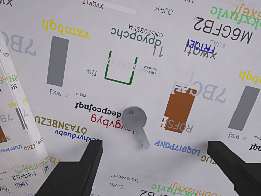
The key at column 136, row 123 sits 14.0 cm from the camera.
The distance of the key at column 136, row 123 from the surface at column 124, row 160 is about 4.2 cm.
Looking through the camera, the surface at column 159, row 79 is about 13.4 cm away.
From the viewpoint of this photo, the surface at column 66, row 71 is 13.4 cm away.
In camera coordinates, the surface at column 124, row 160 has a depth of 15.3 cm.
